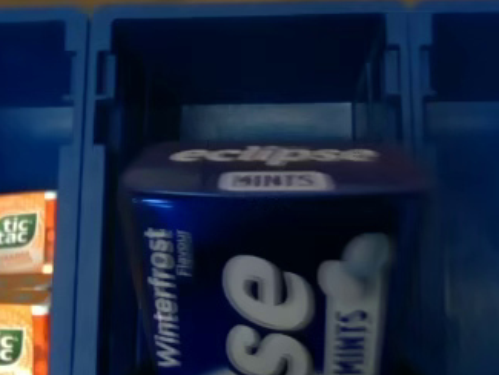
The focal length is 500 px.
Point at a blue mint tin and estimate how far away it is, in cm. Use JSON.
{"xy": [277, 298], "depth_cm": 6.4}
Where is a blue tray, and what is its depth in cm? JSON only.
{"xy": [404, 22], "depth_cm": 15.4}
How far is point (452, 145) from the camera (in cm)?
22.7
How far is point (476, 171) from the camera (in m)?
0.23
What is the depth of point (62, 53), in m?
0.18
